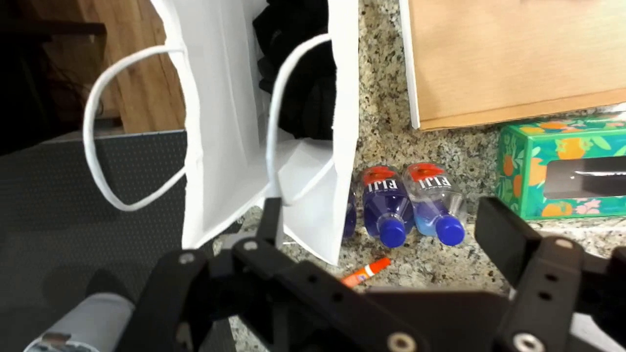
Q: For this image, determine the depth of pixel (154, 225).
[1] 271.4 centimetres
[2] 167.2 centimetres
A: 2
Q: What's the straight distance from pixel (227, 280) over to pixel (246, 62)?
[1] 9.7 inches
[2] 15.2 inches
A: 2
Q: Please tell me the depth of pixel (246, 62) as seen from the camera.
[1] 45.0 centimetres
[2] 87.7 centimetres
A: 1
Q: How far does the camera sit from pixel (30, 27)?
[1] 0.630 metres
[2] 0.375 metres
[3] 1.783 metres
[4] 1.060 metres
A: 4
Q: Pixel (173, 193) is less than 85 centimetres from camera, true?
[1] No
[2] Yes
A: 1
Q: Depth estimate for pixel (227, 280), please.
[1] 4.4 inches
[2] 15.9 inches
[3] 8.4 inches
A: 1
